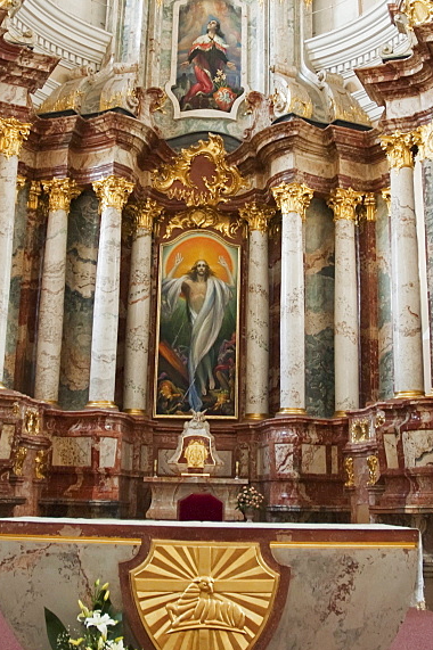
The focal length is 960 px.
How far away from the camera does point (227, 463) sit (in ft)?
55.6

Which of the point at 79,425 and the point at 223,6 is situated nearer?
the point at 79,425

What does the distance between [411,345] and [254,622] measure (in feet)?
34.5

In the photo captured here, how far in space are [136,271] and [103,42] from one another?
4.81 meters

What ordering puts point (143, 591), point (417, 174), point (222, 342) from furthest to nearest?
point (222, 342) > point (417, 174) > point (143, 591)

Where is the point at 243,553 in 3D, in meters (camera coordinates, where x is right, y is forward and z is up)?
(0.11, 4.17, -0.96)

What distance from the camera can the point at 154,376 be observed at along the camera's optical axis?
17.3m

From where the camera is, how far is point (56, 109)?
16.8 metres

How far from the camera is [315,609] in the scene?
419cm

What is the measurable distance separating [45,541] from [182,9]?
16.6 m

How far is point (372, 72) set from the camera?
14.5 metres

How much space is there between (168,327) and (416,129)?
18.9ft

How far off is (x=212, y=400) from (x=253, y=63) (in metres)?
6.75

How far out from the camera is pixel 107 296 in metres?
16.2

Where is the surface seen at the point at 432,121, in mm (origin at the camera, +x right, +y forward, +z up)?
(3229, 14133, 3044)

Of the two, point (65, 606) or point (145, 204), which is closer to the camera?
point (65, 606)

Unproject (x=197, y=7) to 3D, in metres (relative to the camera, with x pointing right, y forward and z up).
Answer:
(-0.39, 19.12, 6.47)

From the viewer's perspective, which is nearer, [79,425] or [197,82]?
[79,425]

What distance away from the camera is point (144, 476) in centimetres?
1661

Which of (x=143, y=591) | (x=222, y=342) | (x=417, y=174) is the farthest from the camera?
(x=222, y=342)

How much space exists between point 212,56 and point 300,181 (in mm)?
3911

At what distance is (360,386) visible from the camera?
53.0 feet

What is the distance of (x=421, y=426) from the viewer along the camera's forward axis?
12755 millimetres
